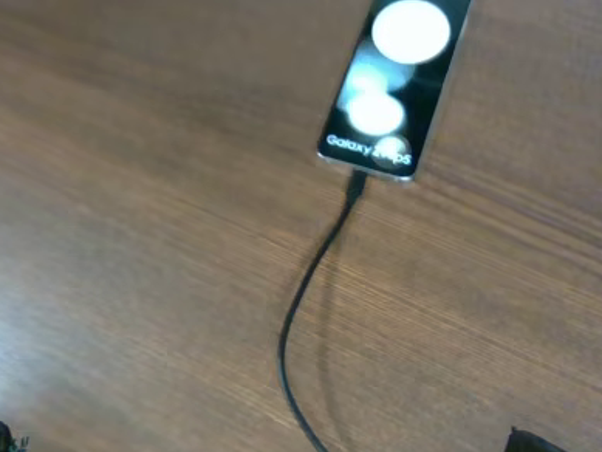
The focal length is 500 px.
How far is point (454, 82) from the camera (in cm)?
37.0
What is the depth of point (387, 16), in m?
0.390
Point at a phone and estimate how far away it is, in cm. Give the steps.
Location: (381, 115)
Endpoints: (352, 58), (442, 91)
Apparent span = sqrt((442 - 352)^2 + (91 - 58)^2) = 96 px
Actual span: about 7.1 cm
Depth = focal length * actual span / apparent span = 500 * 7.1 / 96 = 37.0 cm
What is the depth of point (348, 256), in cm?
34.0
